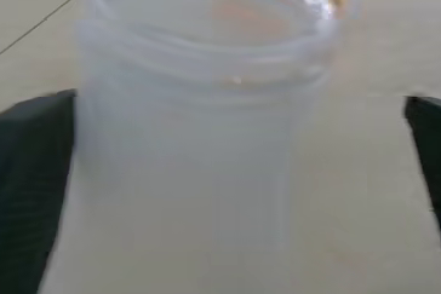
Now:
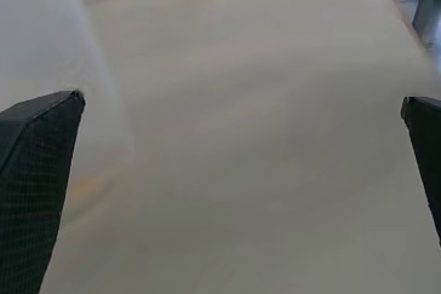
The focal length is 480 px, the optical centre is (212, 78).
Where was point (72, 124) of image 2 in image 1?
on the gripper
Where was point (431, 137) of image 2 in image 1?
on the gripper
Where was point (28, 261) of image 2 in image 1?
on the gripper
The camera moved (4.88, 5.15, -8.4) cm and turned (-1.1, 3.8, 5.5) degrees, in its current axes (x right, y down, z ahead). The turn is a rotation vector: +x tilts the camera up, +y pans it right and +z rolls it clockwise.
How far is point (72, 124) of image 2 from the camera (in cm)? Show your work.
Same point in image 1: it moves with the camera, so can't triangulate
Depth by eye ≈ 9.5 cm
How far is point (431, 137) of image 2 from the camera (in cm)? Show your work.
Same point in image 1: it moves with the camera, so can't triangulate
Depth by eye ≈ 9.0 cm
